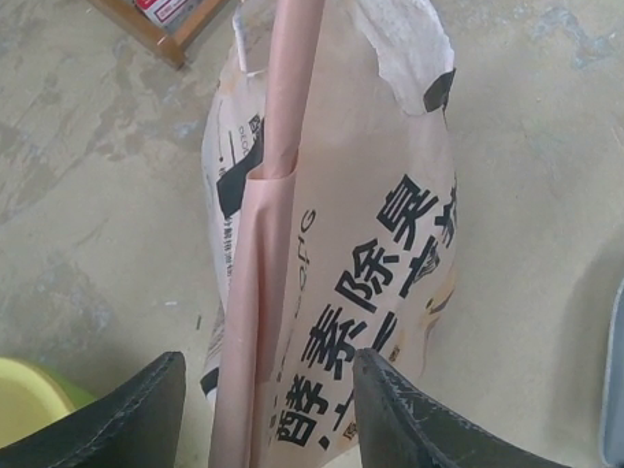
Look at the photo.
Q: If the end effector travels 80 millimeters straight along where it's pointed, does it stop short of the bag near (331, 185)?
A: no
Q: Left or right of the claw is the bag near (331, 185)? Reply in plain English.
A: To reach the bag near (331, 185), the hand has to go right.
